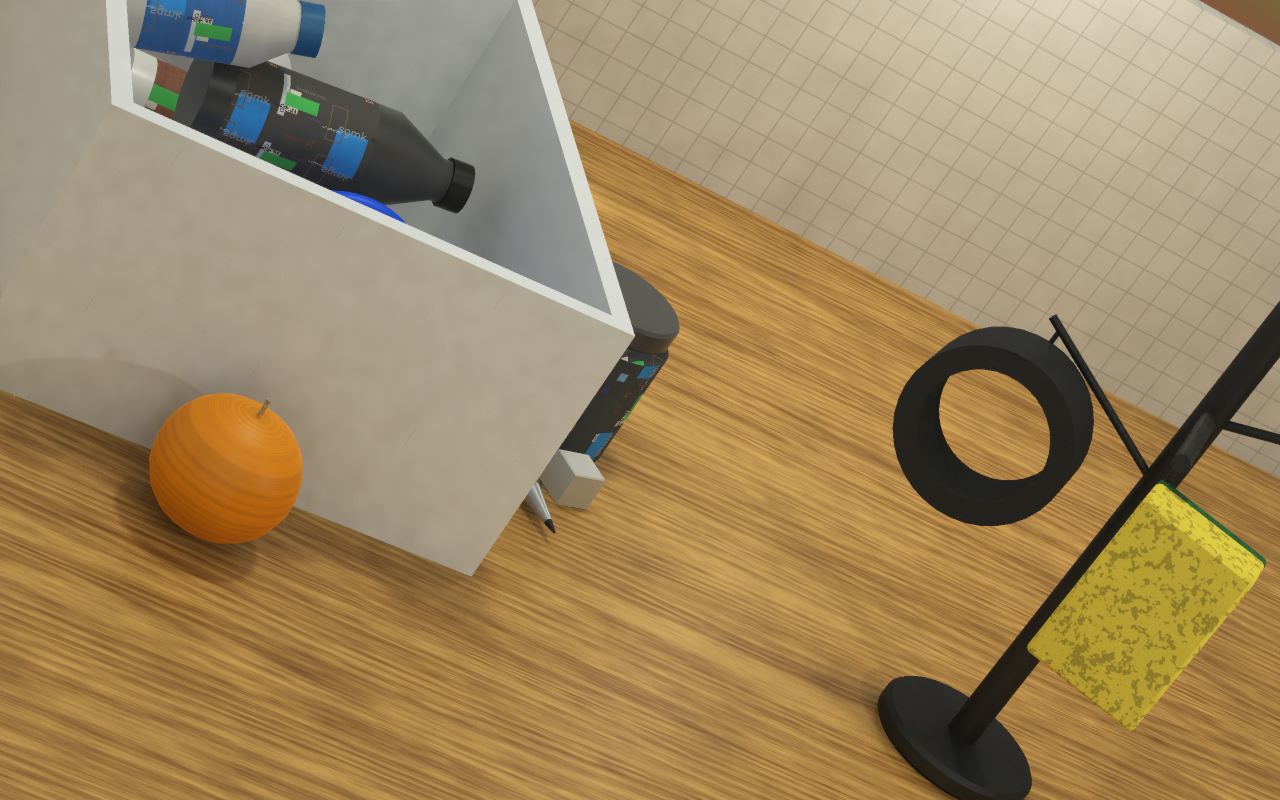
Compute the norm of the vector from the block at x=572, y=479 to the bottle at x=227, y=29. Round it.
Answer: 33 centimetres
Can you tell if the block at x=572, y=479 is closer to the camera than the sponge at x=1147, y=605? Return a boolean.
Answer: false
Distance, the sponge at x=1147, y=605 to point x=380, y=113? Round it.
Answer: 54 centimetres
